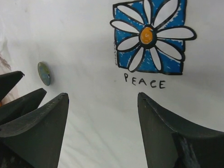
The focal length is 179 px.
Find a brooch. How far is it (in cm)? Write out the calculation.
Position in the image: (45, 73)
Opposite edges: (42, 62), (46, 85)
Apparent span = sqrt((46 - 42)^2 + (85 - 62)^2) = 23 px
Actual span ≈ 4.2 cm
Depth = focal length * actual span / apparent span = 179 * 4.2 / 23 = 32.7 cm
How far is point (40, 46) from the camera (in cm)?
29.3
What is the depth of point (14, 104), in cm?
21.5
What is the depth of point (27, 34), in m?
0.308
